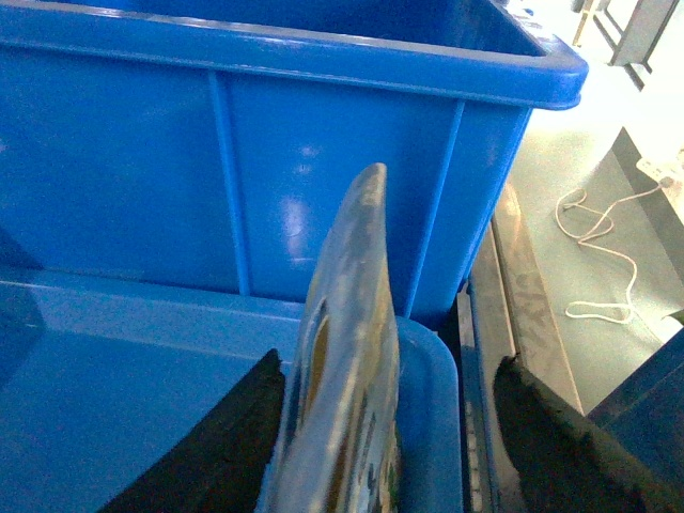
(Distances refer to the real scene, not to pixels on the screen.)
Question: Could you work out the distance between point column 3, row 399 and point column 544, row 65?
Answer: About 31.2 cm.

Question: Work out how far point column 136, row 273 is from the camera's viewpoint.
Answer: About 25.8 cm.

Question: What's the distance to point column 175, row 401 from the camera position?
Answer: About 23.5 cm.

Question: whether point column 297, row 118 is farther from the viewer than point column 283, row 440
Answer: Yep.

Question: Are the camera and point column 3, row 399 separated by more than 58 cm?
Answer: Nope.

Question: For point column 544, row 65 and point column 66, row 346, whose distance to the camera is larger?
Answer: Point column 66, row 346.

